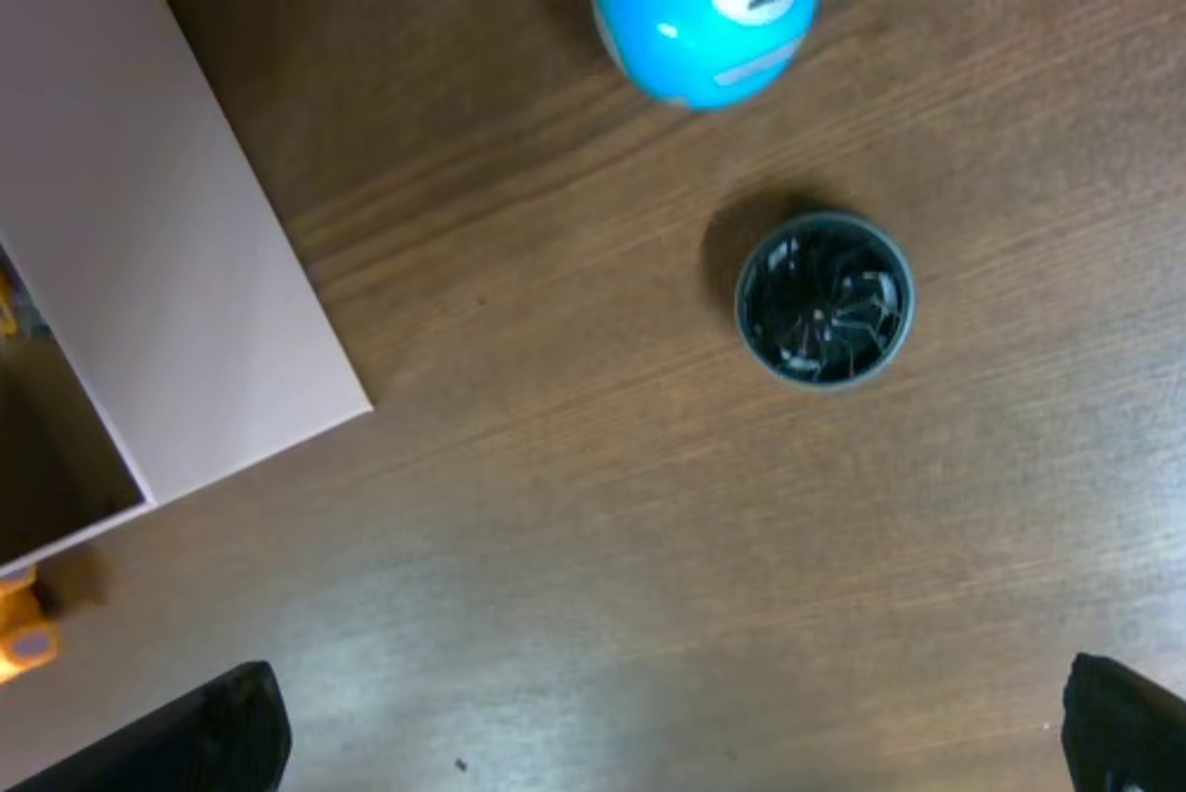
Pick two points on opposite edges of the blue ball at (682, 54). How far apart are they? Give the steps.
Actual size ≈ 4.8 cm
Endpoints: (610, 54), (792, 54)
Size in pixels = 792 − 610 = 182 px
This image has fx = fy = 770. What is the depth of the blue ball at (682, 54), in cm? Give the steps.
Distance from the camera = focal length × actual size ÷ size in pixels = 770 × 4.8 ÷ 182 = 20.3 cm
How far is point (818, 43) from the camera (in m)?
0.231
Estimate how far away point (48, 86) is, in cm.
22.9
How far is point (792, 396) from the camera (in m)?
0.267
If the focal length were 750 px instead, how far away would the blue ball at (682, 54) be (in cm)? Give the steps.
Distance from the camera = focal length × actual size ÷ size in pixels = 750 × 4.8 ÷ 182 = 19.8 cm
